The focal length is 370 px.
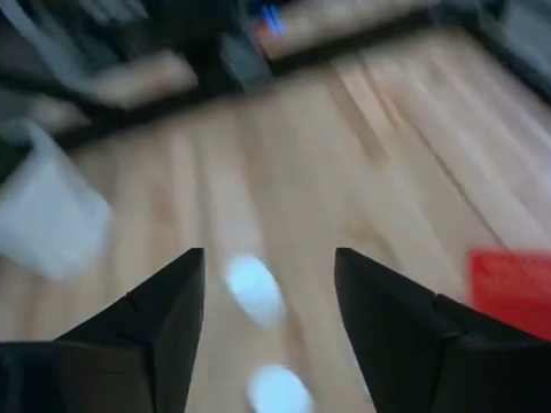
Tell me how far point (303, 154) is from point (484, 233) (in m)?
0.219

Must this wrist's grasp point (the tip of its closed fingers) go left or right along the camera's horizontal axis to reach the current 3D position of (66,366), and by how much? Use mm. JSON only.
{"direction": "left", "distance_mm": 22}

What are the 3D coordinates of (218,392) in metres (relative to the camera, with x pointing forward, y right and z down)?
(0.337, -0.052, 0.170)

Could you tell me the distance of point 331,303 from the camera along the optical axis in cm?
36.7

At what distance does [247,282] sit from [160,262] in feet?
0.525

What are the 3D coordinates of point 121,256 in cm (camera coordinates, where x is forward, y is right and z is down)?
(44.7, -19.1, 6.2)

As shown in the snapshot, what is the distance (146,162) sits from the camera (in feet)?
1.770

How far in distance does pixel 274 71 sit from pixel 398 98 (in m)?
0.186

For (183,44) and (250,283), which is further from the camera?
(183,44)

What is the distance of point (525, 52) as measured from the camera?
0.494 metres

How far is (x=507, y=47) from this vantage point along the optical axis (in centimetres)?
50.6

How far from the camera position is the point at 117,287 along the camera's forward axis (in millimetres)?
422

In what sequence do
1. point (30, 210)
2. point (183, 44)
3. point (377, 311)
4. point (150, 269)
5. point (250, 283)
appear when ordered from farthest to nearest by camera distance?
point (183, 44), point (150, 269), point (30, 210), point (250, 283), point (377, 311)

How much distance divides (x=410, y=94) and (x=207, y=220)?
315 mm

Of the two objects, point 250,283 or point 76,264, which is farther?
point 76,264

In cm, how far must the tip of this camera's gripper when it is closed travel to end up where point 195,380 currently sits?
28.8

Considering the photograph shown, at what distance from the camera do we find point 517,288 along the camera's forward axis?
1.073ft

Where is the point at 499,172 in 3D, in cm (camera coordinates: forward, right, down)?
(41.5, 23.6, -3.6)

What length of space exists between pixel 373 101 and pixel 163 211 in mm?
318

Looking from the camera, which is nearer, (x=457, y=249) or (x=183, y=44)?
(x=457, y=249)

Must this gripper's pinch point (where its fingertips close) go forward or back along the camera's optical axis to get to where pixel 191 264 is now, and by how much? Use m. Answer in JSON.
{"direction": "back", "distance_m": 0.019}

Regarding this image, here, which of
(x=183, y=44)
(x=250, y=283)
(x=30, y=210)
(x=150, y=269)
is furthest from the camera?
(x=183, y=44)

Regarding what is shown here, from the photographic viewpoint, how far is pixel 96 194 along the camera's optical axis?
0.477 metres

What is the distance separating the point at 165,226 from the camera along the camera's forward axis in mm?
461

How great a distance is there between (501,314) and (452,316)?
12.44 inches

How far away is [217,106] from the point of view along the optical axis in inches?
22.89

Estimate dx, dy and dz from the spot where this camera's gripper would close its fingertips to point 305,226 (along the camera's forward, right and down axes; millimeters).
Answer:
(313, 32, 5)
